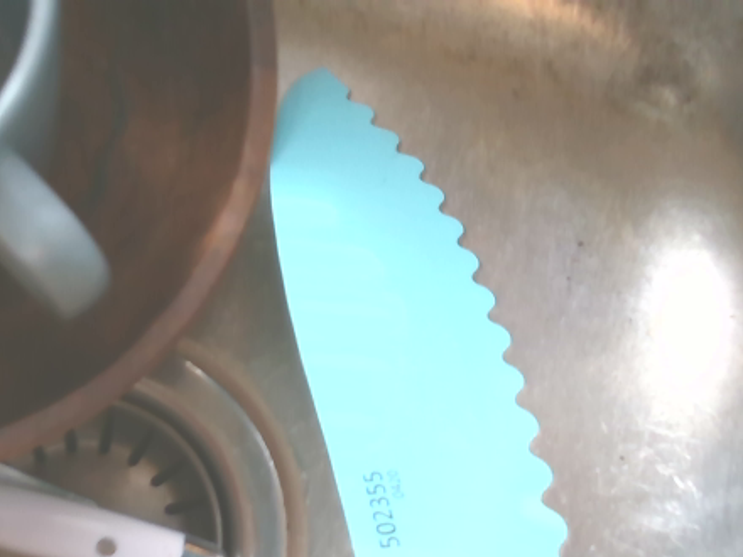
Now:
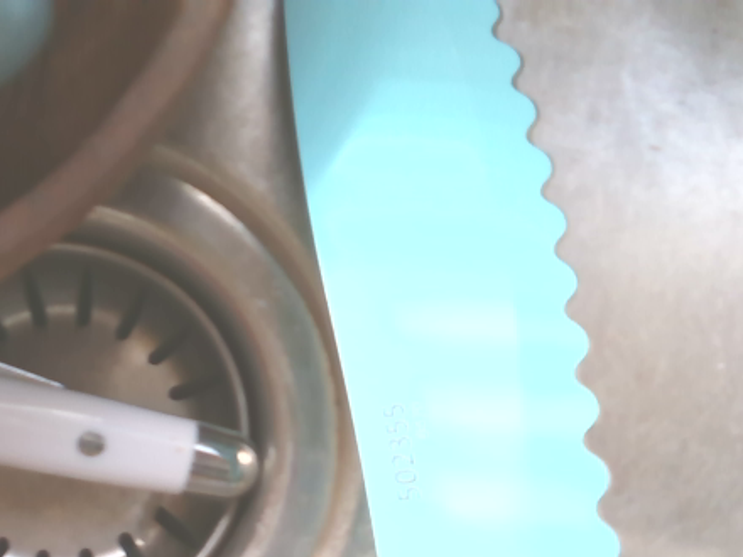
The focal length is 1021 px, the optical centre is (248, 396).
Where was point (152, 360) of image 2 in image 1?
[153, 483]
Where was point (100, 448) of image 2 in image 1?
[113, 550]
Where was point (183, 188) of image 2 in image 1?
[186, 365]
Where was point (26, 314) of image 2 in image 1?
[62, 445]
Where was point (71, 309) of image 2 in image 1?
[95, 443]
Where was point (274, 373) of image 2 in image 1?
[244, 502]
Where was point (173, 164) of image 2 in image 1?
[179, 345]
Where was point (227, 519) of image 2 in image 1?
out of view
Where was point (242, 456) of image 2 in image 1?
out of view
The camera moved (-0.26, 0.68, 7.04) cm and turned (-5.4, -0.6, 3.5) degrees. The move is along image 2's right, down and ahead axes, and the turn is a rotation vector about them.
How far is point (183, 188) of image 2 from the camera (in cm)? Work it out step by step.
Same point in image 1: (186, 365)
Lens distortion: small
Without the rotation = (186, 365) rotated by (5.4, 0.6, -3.5) degrees = (192, 272)
Parallax in y = 272 − 188 = 84 px
Pixels from centre = 272 − 396 = -124 px
Depth = (focal length × move down − pixels from centre × move ahead) ÷ parallax = (1021 × 0.68 − (-124) × 7.04) ÷ 84 = (694.28 − (-872.96)) ÷ 84 = 1567.24 ÷ 84 = 18.7 cm
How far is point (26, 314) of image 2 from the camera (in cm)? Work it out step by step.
Same point in image 1: (62, 445)
Lens distortion: small
Without the rotation = (62, 445) rotated by (5.4, 0.6, -3.5) degrees = (74, 360)
Parallax in x = 74 − 26 = 48 px
Pixels from centre = 74 − 248 = -174 px
Depth = (focal length × move right − pixels from centre × move ahead) ÷ parallax = (1021 × (-0.26) − (-174) × 7.04) ÷ 48 = (-265.46 − (-1224.96)) ÷ 48 = 959.5 ÷ 48 = 20.0 cm
